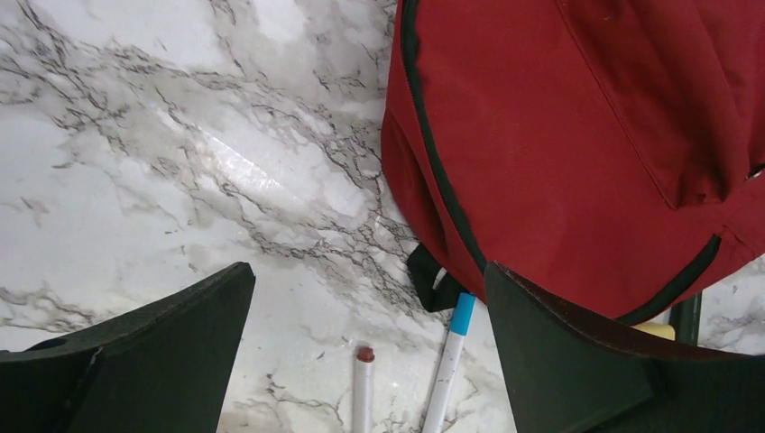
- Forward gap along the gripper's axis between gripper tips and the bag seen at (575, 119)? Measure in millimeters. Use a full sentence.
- Along where the gripper points, the separation between its tips and the bag seen at (575, 119) is 147 mm.
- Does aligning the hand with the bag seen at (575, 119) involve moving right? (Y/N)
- Y
